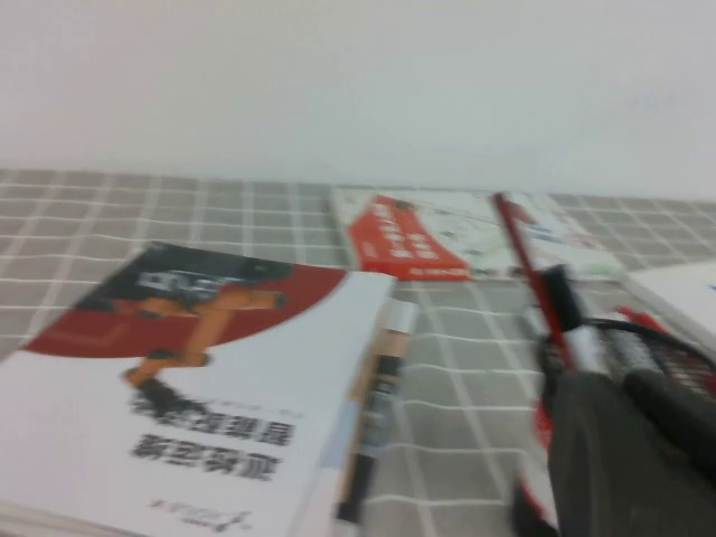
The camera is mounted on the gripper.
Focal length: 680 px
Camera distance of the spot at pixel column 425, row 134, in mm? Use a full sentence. Measured from the camera, the spot at pixel column 425, row 134 is 773 mm away.
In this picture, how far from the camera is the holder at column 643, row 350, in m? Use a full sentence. The camera sees the holder at column 643, row 350 at a depth of 0.496 m.
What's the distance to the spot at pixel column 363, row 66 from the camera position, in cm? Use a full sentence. The depth of the spot at pixel column 363, row 66 is 72.8 cm.
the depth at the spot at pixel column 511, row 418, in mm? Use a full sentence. Along the camera's viewing axis, the spot at pixel column 511, row 418 is 432 mm out.
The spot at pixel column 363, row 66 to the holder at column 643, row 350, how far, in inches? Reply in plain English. Straight-line distance, the spot at pixel column 363, row 66 to the holder at column 643, row 350: 16.3 in.
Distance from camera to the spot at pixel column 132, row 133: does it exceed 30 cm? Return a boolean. true
